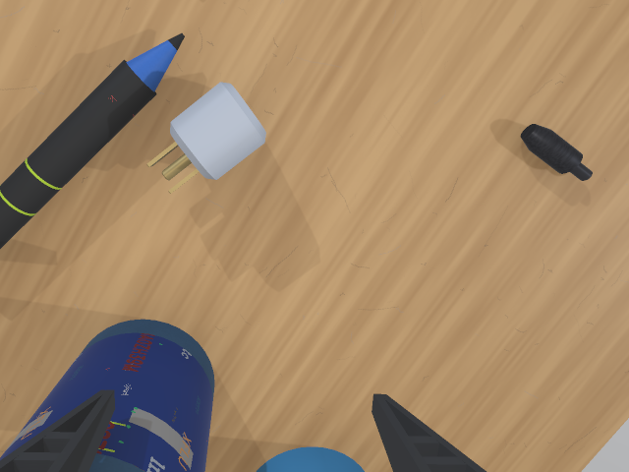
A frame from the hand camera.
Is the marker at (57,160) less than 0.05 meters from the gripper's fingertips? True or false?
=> False.
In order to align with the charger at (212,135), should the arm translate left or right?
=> Left.
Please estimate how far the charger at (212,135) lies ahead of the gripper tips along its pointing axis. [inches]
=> Roughly 1.7 inches.
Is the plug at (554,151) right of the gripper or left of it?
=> Right.
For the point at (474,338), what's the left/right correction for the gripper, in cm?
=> Right: 11.3 centimeters.
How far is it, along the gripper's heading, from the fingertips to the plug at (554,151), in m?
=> Roughly 0.070 meters.
